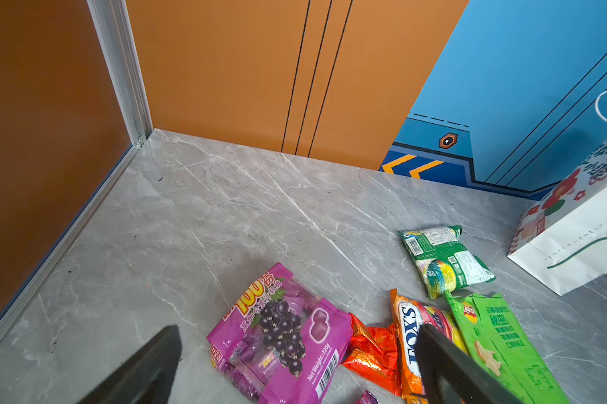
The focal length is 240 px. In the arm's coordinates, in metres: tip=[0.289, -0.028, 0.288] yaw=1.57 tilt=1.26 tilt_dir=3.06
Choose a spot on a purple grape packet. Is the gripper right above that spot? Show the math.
Purple grape packet: at (283, 340)
Going straight down, the gripper lands: below the image
Error right in the image ≈ 0.031 m
Error up in the image ≈ 0.064 m
Image right, in the arm's axes = (cos(yaw), sin(yaw)) = (cos(1.57), sin(1.57)) = (0.001, 1.000)
Image up, in the arm's axes = (-sin(yaw), cos(yaw)) = (-1.000, 0.001)
Move = error right × image right + error up × image up = 0.031 × (0.001, 1.000) + 0.064 × (-1.000, 0.001) = (-0.064, 0.031) m
New position = tip + move = (0.289, -0.028) + (-0.064, 0.031) = (0.225, 0.003) m
Distance to move = √((-0.064)² + 0.031²) = 0.071 m
Lined up (within 0.02 m)? 0.071 ≥ 0.02, so no
